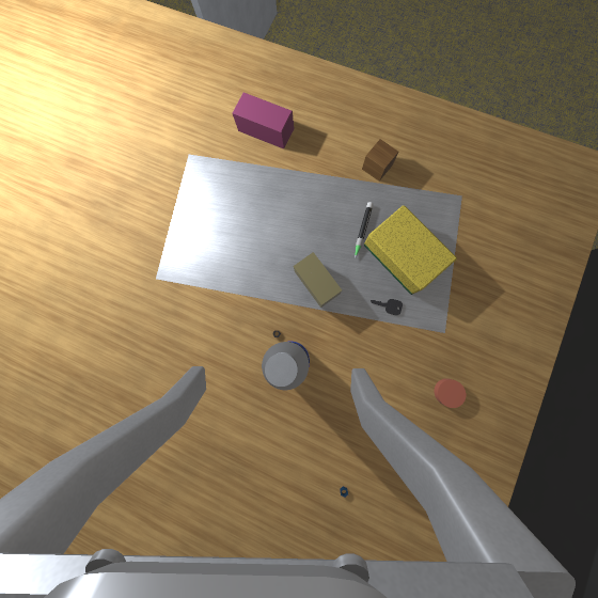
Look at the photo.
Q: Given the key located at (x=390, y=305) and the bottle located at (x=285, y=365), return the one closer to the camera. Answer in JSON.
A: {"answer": "bottle"}
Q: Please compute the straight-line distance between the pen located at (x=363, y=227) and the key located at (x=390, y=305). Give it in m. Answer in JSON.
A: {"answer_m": 0.115}
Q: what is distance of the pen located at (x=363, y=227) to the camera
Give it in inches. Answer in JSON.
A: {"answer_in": 15.6}
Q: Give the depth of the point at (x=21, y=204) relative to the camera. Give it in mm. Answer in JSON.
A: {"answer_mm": 438}
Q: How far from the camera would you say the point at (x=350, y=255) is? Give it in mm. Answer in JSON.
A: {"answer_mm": 401}
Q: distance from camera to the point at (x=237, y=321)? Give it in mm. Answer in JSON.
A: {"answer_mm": 396}
